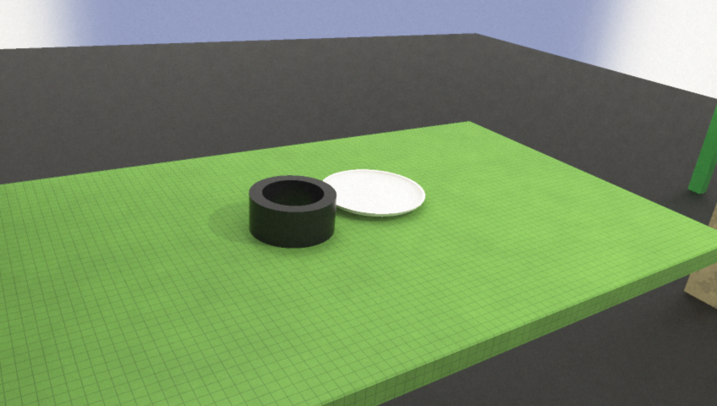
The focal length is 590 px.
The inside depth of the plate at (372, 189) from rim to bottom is 1cm.
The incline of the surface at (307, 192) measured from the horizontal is 90 deg.
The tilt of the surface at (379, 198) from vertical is 90 deg.
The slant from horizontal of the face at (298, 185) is 90 deg.
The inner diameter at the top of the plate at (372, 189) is 14cm.
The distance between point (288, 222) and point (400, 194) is 23cm.
